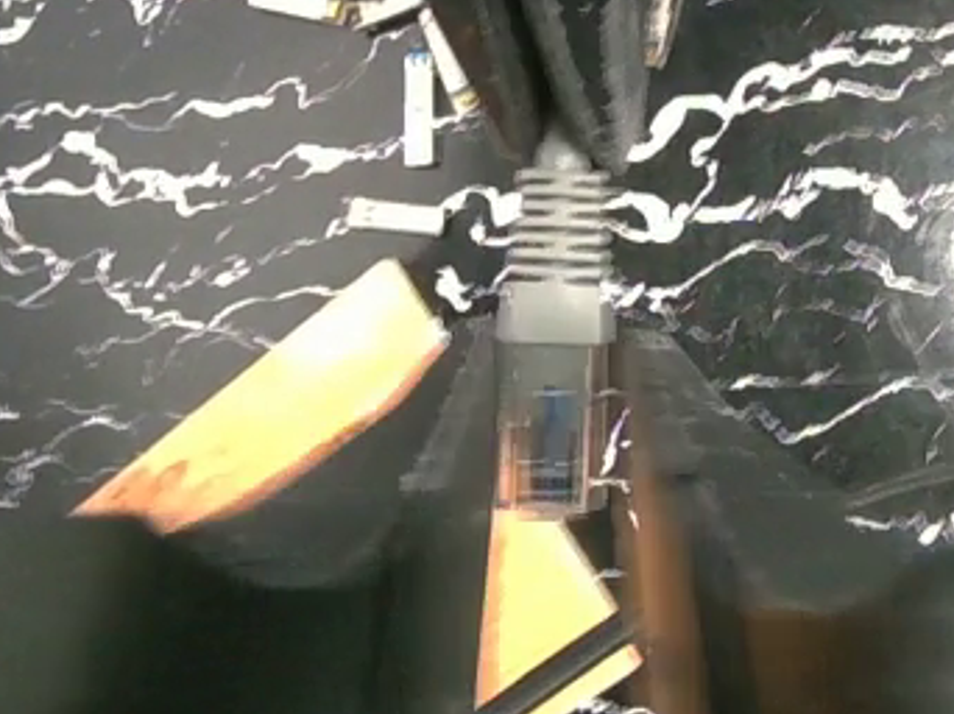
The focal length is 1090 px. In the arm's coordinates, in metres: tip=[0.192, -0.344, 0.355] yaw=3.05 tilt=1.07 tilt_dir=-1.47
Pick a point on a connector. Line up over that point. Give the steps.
Connector: at (556, 322)
Going straight down, the gripper lands at: (567, 360)
Offset right in the picture ≈ 0.003 m
Offset up in the picture ≈ 0.004 m
Picture right, in the arm's axes = (cos(yaw), sin(yaw)) = (cos(3.05), sin(3.05)) = (-0.996, 0.091)
Picture up, in the arm's axes = (-sin(yaw), cos(yaw)) = (-0.091, -0.996)
Move = offset right × picture right + offset up × picture up = 0.003 × (-0.996, 0.091) + 0.004 × (-0.091, -0.996) = (-0.003, -0.004) m
Target = tip + move = (0.192, -0.344) + (-0.003, -0.004) = (0.189, -0.348) m
Length of the move = √((-0.003)² + (-0.004)²) = 0.005 m
Lined up before moving (within 0.02 m)? 0.005 < 0.02, so yes
